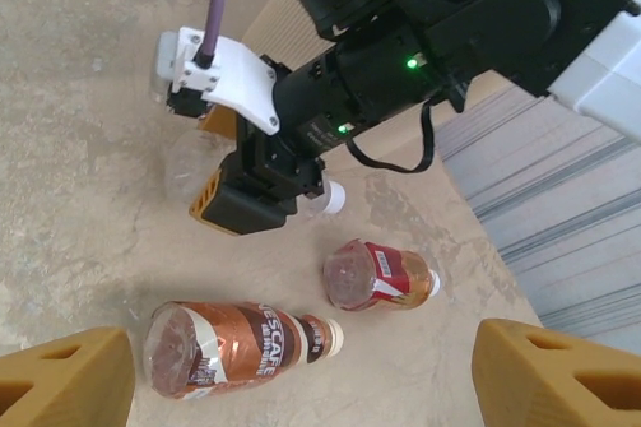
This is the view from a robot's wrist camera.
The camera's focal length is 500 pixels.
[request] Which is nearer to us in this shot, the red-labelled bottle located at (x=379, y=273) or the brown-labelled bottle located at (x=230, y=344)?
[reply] brown-labelled bottle
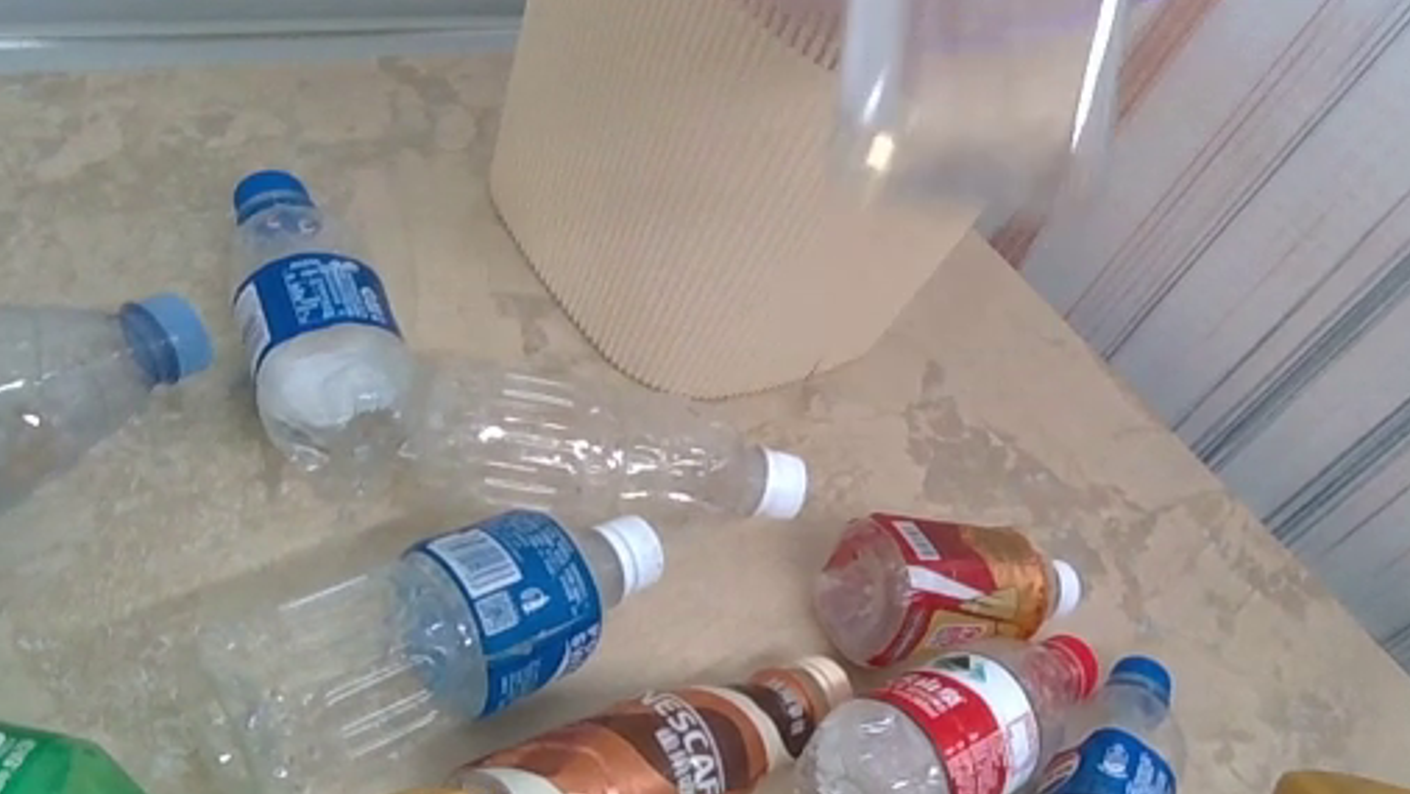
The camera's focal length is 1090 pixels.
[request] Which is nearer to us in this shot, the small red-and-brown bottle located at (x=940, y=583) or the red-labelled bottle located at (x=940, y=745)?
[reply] red-labelled bottle
